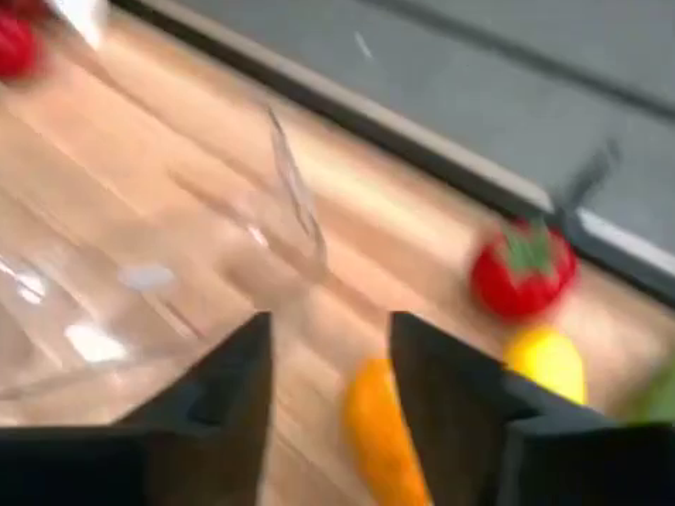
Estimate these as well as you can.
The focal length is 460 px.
**Question:** To pick up the fruit near <524, 265>, how wide is it across? Use centimetres. Use a full sentence.
**Answer:** From the image, the width of the fruit near <524, 265> is estimated at 6.6 centimetres.

**Question:** Quick one: depth of the yellow lemon near <540, 351>? Use centimetres. Use a full sentence.
**Answer:** The distance between the lens and the yellow lemon near <540, 351> is 28.1 centimetres.

